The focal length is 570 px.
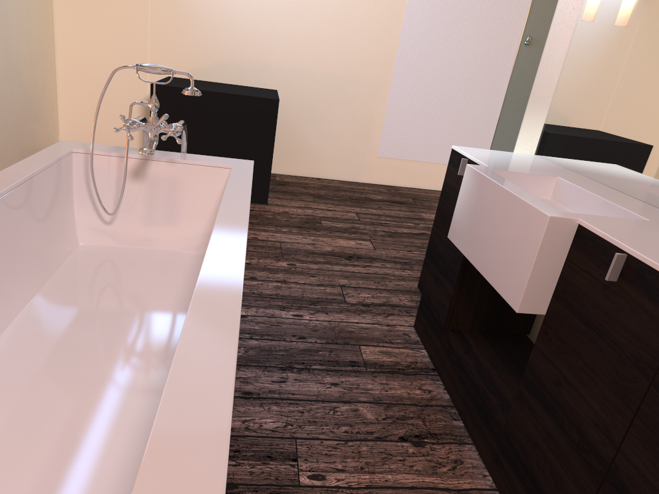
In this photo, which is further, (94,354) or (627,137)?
(627,137)

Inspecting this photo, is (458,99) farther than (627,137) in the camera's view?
Yes

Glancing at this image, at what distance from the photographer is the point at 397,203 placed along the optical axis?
4859 millimetres

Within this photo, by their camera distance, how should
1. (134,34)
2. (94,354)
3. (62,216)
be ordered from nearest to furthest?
(94,354)
(62,216)
(134,34)

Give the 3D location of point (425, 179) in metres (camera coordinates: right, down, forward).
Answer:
(0.93, -0.88, 5.51)

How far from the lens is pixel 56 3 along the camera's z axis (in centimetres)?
460

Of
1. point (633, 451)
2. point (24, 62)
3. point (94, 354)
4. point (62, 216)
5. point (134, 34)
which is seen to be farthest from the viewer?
point (134, 34)

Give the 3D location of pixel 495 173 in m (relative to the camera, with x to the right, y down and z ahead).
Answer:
(0.53, -0.31, 1.83)

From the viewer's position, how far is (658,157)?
1.65 m

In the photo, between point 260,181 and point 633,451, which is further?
point 260,181

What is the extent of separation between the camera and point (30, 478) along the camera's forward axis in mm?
1147

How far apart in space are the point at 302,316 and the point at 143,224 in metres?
0.81

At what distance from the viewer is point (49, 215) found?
2.04 meters

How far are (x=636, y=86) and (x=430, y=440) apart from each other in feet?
4.30

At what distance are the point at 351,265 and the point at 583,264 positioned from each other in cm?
203

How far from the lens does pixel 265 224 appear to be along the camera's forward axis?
12.6 feet

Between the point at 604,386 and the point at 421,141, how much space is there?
4371 millimetres

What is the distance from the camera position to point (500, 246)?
1.61 metres

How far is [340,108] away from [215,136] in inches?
59.8

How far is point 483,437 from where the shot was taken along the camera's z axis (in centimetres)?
185

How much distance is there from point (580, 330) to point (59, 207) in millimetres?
1830

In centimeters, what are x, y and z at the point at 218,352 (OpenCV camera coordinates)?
(-19, 14, 97)

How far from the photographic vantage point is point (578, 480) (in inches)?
51.3
